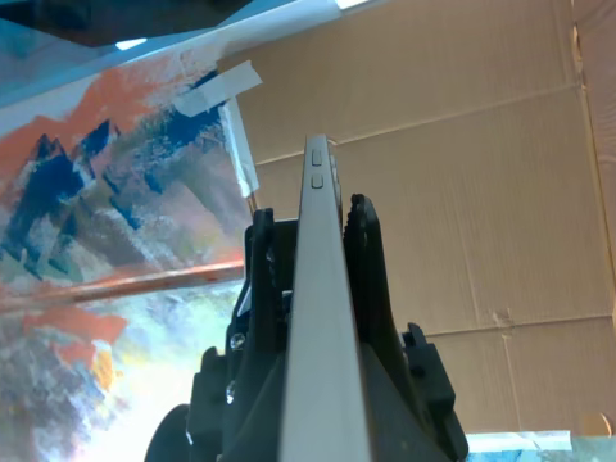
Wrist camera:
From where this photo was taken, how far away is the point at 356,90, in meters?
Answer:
0.758 m
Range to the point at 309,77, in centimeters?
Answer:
78.0 cm
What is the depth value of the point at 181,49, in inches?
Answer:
33.6 in
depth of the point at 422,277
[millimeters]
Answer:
772 mm
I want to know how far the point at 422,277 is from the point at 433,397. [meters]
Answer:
0.640 m
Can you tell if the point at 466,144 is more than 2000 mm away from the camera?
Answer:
No
